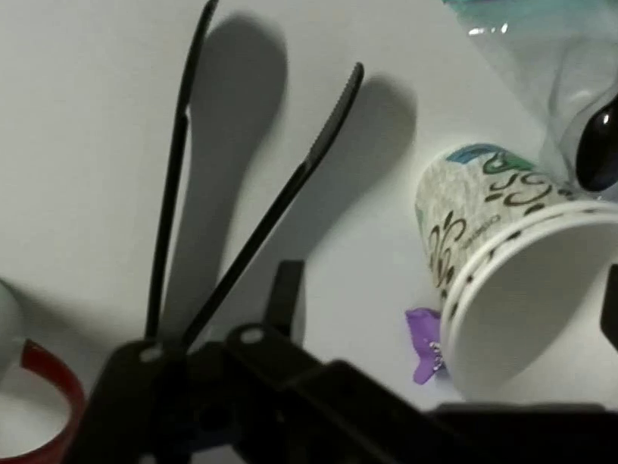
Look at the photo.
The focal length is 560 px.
Of the cup at (552, 290) and the purple wrapper at (424, 339), nearest the camera position is the cup.
Comparing pixel (370, 336) and the black spoon at (613, 138), the more distant object is pixel (370, 336).
Pixel (533, 337) appears at a camera distance of 23.1 centimeters.
The distance from the camera to pixel (299, 208) is 29.8 centimeters.
